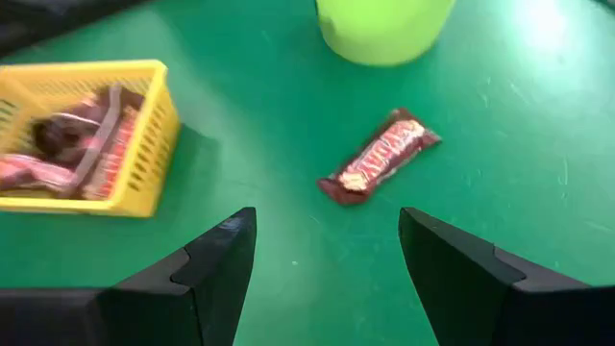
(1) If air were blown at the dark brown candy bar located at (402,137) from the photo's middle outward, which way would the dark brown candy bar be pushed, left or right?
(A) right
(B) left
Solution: A
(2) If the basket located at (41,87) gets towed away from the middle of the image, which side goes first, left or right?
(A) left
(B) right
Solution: A
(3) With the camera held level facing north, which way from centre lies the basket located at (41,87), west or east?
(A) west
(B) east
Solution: A
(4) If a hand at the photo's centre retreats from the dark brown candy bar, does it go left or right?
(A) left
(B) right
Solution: A
